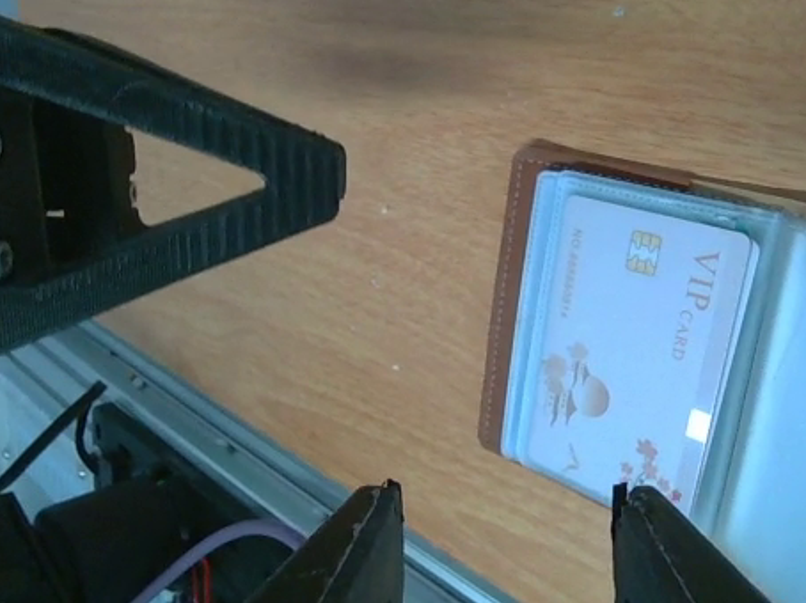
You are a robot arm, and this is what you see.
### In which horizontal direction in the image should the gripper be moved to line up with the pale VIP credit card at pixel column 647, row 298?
Right

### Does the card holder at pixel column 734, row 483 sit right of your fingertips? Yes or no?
Yes

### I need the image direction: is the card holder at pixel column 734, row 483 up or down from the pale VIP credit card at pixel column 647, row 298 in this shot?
Down

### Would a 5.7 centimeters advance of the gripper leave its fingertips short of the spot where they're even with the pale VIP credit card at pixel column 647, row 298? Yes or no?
Yes

